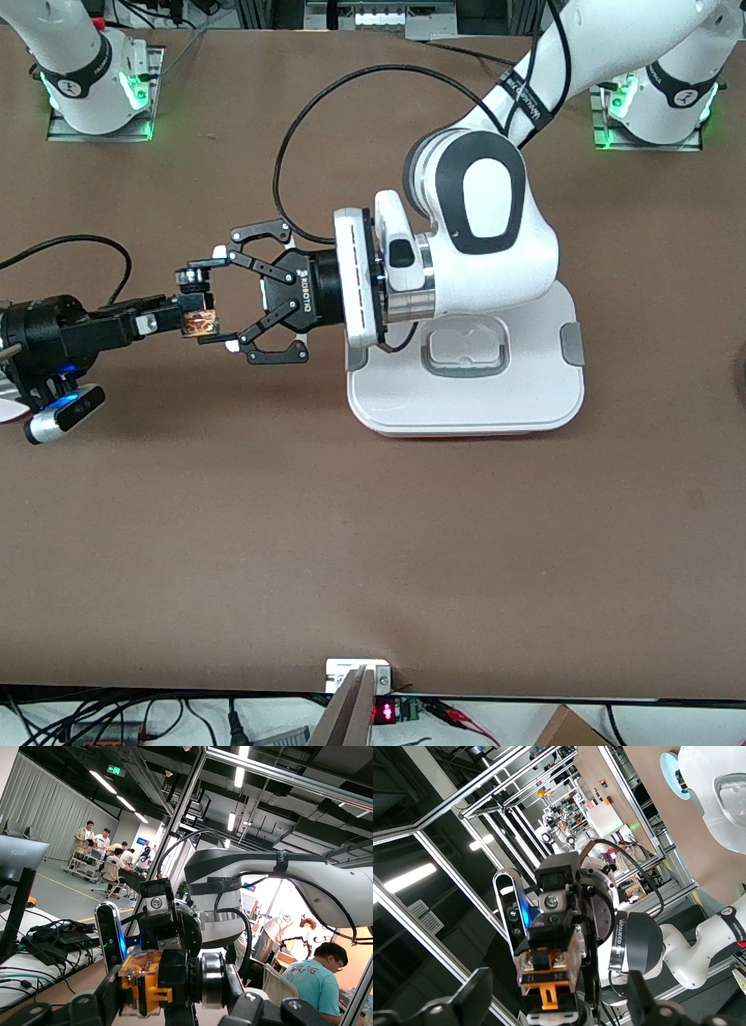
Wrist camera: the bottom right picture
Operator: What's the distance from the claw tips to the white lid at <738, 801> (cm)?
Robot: 41.8
